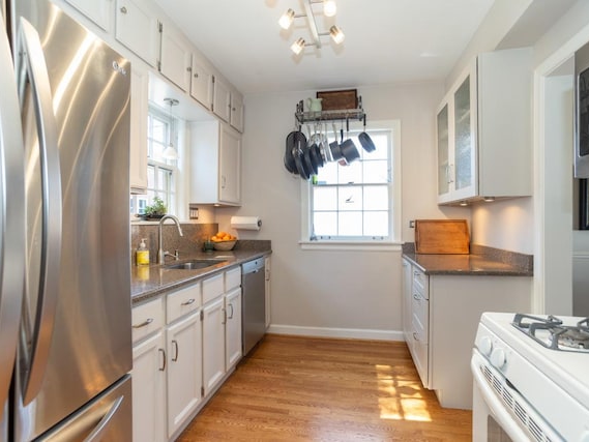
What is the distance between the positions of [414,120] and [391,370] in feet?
7.69

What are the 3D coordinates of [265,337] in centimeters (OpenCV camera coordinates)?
(-31, 123, 328)

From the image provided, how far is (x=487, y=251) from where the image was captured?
256 centimetres

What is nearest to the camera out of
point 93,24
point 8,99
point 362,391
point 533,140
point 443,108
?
point 8,99

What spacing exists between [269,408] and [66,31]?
2154mm

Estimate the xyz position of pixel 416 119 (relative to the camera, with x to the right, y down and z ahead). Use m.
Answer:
(1.23, -1.02, 3.13)

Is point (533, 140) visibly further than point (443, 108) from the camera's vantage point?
No

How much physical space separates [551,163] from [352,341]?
2264mm

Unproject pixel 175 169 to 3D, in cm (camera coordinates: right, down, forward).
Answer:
(-110, -48, 287)

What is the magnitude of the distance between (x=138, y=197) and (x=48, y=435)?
1.84 meters

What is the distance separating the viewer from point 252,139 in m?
3.45

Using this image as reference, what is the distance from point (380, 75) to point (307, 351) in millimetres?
2716

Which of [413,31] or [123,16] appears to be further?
[413,31]

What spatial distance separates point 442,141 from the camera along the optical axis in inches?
113

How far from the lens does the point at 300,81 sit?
3.10 metres

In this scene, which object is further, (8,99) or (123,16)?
(123,16)

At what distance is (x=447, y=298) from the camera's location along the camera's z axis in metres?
2.02

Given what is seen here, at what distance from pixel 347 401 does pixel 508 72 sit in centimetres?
238

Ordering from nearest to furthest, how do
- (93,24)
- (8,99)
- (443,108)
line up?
(8,99) < (93,24) < (443,108)

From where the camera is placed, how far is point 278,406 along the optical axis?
81.1 inches

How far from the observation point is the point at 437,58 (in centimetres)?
267

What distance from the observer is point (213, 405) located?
207cm

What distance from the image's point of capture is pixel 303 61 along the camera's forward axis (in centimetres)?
272
